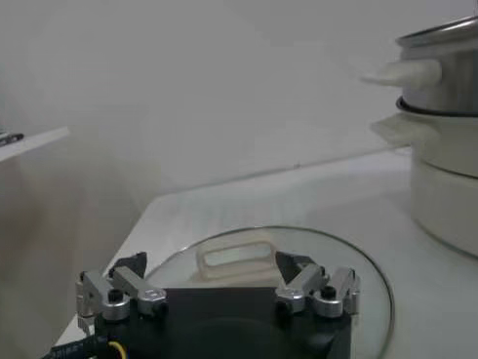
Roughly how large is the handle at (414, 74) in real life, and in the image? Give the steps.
Real size ≈ 6.6 cm
Edge pixels: (369, 74), (441, 74)
Apparent size = 441 - 369 = 72 px
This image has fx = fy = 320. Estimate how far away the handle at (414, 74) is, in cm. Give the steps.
Distance from the camera = focal length * real size / apparent size = 320 * 6.6 / 72 = 29.3 cm
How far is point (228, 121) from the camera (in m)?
0.685
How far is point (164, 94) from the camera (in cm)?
68.3
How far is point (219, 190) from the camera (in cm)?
68.2
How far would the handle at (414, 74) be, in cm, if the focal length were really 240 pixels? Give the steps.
Distance from the camera = focal length * real size / apparent size = 240 * 6.6 / 72 = 22.0 cm
